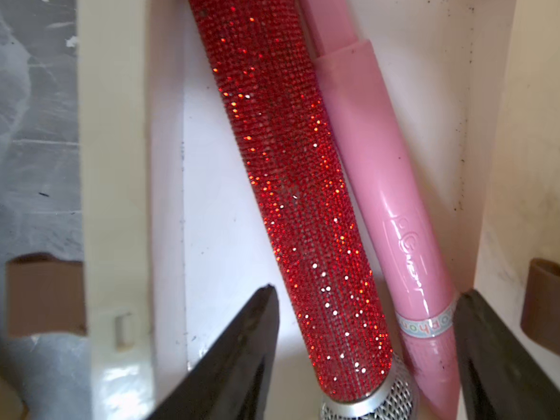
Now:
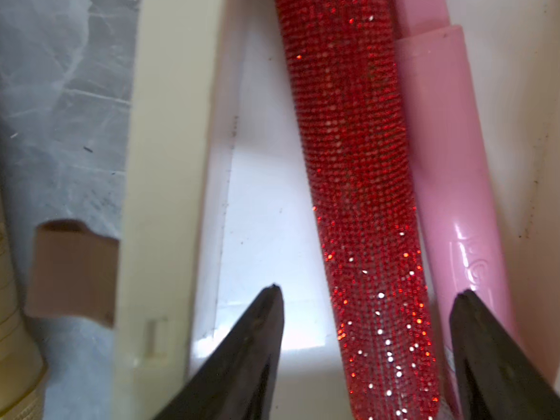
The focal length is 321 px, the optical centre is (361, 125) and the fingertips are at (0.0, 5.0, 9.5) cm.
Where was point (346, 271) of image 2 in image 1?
[292, 259]
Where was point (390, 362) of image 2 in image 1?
[340, 329]
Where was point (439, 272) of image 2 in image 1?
[379, 249]
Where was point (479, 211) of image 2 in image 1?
[404, 192]
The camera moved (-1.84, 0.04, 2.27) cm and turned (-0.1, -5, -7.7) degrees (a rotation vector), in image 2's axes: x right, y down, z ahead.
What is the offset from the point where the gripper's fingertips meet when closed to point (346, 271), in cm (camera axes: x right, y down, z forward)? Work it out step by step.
Match in image 1: (292, 259)
Lens distortion: small
Without the rotation = (292, 259) rotated by (0.1, 5, 7.7) degrees = (304, 248)
Shift in x = 304 − 346 = -42 px
Pixels from centre = 304 − 361 = -57 px
Depth = (focal length × move right − pixels from centre × move ahead) / shift = (321 × (-1.84) − (-57) × 2.27) / (-42) = (-590.64 − (-129.39)) / (-42) = -461.25 / (-42) = 11.0 cm
Right of the camera ≈ -0.5 cm
Down from the camera ≈ 4.7 cm
From the fingertips = (right, down, depth) − fingertips = (-0.5, 4.7, 11.0) − (0.0, 5.0, 9.5) = (-0.5, -0.3, 1.5) cm
Between the fingers? maybe
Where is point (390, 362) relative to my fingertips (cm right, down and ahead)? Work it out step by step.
Match in image 1: (340, 329)
Lens distortion: small
Without the rotation = (340, 329) rotated by (0.1, 5, 7.7) degrees = (341, 324)
Shift in x = 341 − 390 = -49 px
Pixels from centre = 341 − 361 = -20 px
Depth = (focal length × move right − pixels from centre × move ahead) / shift = (321 × (-1.84) − (-20) × 2.27) / (-49) = (-590.64 − (-45.4)) / (-49) = -545.24 / (-49) = 11.1 cm
Right of the camera ≈ 1.0 cm
Down from the camera ≈ 7.7 cm
From the fingertips = (right, down, depth) − fingertips = (1.0, 7.7, 11.1) − (0.0, 5.0, 9.5) = (1.0, 2.7, 1.6) cm
Between the fingers? no
